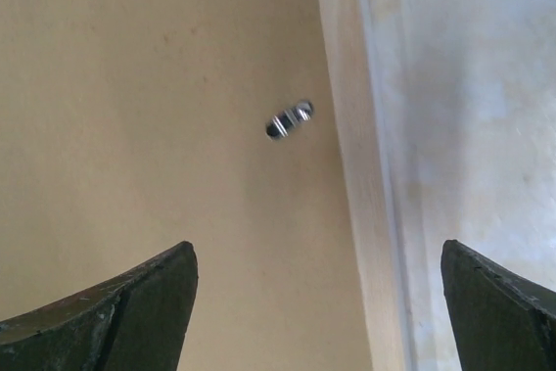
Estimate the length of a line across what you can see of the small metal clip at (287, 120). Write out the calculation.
Actual size ~ 2.4 cm
Endpoints: (268, 135), (311, 103)
Size in pixels = sqrt((311 - 268)**2 + (135 - 103)**2) = 54 px
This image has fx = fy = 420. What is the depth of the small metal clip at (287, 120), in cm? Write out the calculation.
Depth = focal length * actual size / size in pixels = 420 * 2.4 / 54 = 18.7 cm
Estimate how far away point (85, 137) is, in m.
0.212
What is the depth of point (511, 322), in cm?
9.2
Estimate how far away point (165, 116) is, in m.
0.199
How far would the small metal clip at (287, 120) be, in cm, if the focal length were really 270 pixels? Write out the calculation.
Depth = focal length * actual size / size in pixels = 270 * 2.4 / 54 = 12.0 cm
